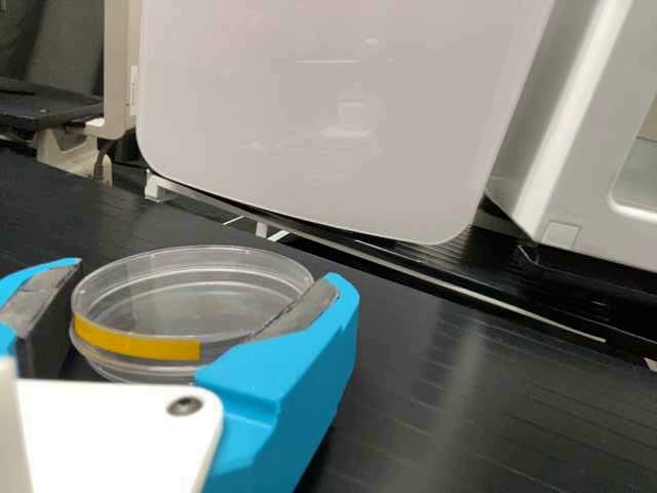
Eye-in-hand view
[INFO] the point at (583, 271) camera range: 29 cm
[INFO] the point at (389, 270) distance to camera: 33 cm
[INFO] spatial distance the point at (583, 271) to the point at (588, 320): 3 cm
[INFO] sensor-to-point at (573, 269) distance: 29 cm
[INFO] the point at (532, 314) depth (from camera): 29 cm
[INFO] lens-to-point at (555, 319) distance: 29 cm
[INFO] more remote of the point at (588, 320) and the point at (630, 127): the point at (588, 320)
